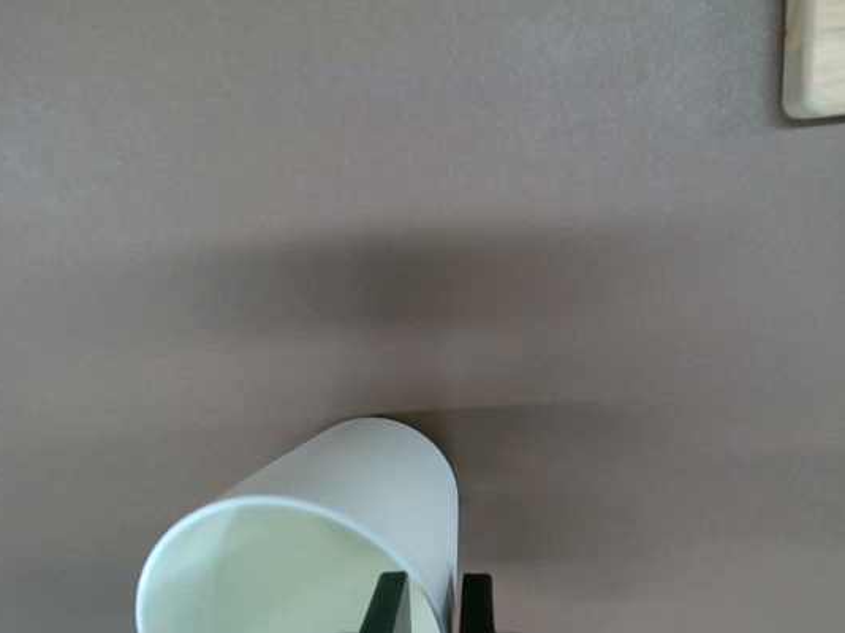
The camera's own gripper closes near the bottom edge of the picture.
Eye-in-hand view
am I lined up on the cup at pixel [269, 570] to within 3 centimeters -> No
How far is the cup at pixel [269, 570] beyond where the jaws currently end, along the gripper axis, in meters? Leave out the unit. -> 0.025
